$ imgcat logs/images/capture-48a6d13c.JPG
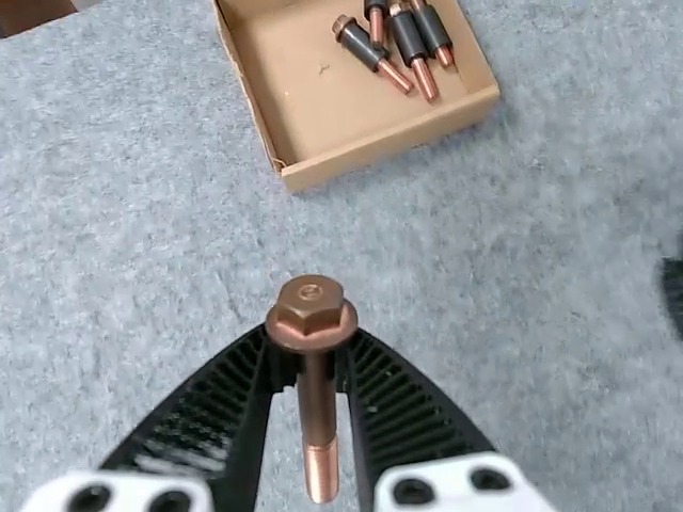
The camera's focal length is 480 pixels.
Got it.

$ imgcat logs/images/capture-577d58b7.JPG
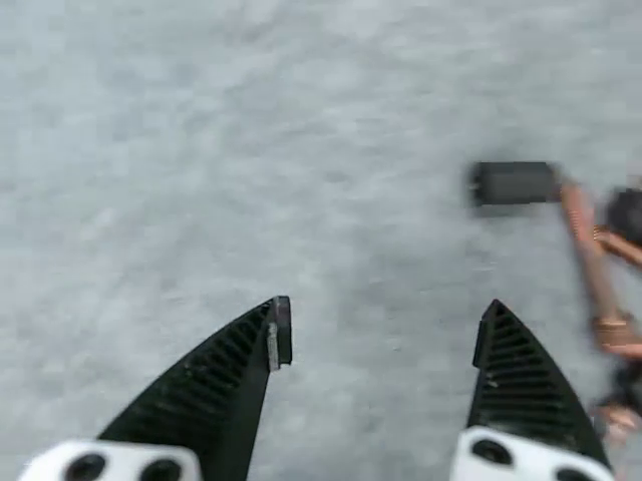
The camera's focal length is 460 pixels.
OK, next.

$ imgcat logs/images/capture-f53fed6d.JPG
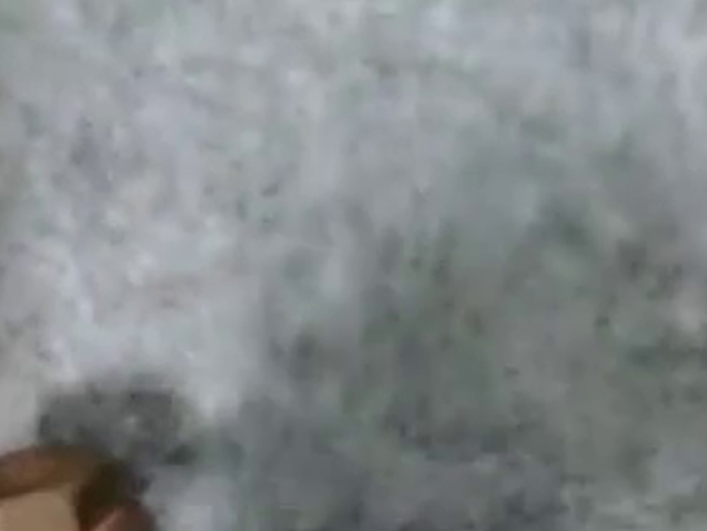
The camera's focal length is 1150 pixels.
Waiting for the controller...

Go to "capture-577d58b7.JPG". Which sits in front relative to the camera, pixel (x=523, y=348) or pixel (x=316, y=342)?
Pixel (x=523, y=348)
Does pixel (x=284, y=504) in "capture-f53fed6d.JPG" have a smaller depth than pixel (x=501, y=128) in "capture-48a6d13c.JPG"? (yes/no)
Yes
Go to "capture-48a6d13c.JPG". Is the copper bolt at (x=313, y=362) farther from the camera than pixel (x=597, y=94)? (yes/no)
No
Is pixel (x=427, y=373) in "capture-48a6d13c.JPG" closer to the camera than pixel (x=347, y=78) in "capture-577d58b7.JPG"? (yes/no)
No
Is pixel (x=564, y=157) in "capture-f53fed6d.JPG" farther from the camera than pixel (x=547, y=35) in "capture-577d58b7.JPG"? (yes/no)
No
